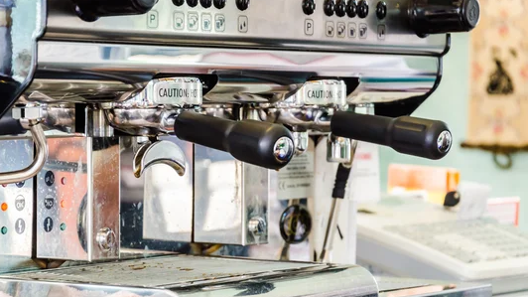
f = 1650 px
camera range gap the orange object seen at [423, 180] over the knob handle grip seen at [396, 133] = 1.35 meters
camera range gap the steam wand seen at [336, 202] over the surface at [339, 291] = 0.37 meters
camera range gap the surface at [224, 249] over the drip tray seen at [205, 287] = 0.37 meters
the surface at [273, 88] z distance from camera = 1.81 meters
